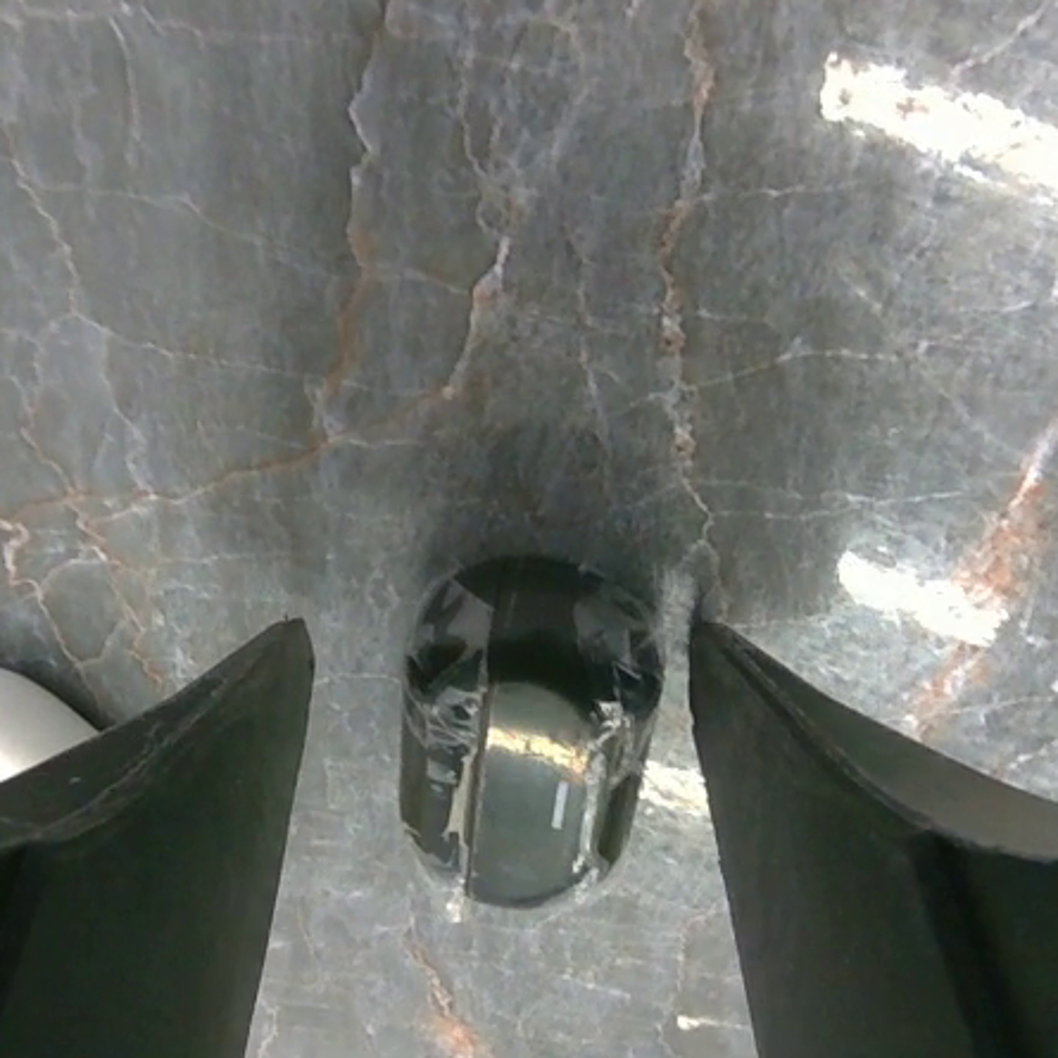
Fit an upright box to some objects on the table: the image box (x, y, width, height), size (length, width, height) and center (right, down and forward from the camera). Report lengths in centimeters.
1. shiny black object: [402, 559, 259, 347]; [5.5, 3.6, 2.6]; [0.0, 3.0, 14.9] cm

